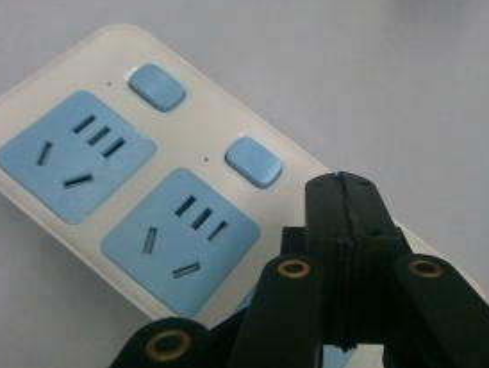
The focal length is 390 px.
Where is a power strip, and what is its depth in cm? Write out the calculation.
Location: (145, 167)
Opposite edges: (73, 250), (209, 80)
Size in the image = sqrt((209 - 73)^2 + (250 - 80)^2) = 218 px
Real size ≈ 6.9 cm
Depth = focal length * real size / size in the image = 390 * 6.9 / 218 = 12.3 cm
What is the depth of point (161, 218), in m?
0.115
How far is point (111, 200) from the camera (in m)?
0.115
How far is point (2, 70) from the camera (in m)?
0.155
